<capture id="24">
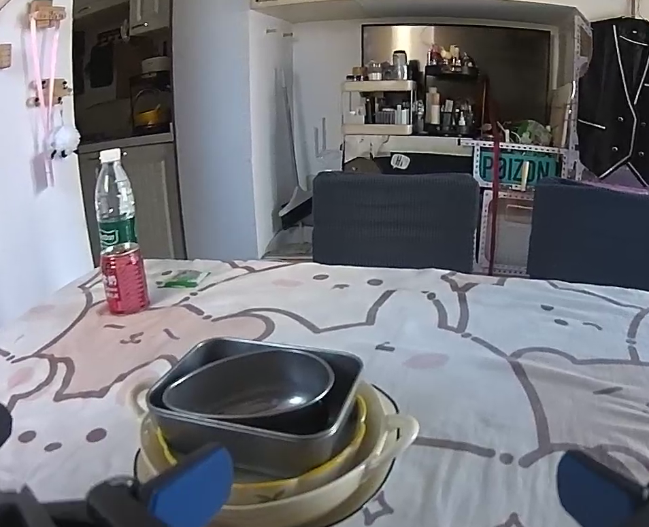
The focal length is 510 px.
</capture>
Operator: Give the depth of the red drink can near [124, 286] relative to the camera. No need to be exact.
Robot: 0.69 m
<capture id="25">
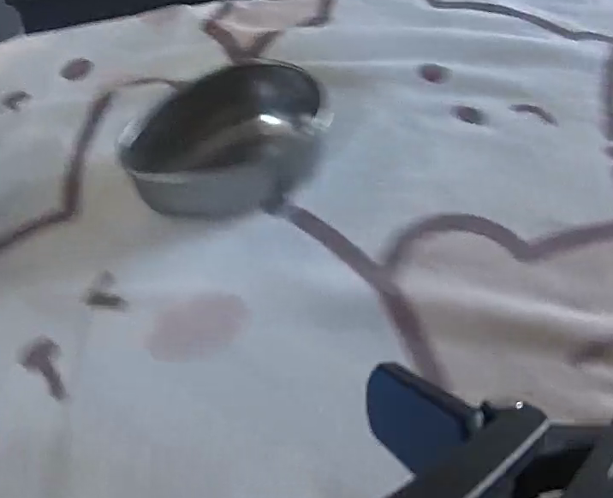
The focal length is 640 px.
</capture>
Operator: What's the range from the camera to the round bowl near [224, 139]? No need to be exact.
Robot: 0.37 m
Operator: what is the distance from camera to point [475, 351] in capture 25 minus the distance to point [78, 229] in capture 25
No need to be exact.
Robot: -0.06 m
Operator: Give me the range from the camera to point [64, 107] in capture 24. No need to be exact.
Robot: 1.27 m
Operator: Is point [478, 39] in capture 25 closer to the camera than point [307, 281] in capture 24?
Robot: yes
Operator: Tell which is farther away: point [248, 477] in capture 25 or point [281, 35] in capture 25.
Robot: point [281, 35] in capture 25
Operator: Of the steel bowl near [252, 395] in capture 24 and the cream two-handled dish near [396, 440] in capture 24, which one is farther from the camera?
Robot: the steel bowl
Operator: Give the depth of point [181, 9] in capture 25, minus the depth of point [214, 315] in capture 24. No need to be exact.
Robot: -0.21 m
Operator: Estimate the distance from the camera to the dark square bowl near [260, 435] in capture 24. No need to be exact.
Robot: 0.28 m
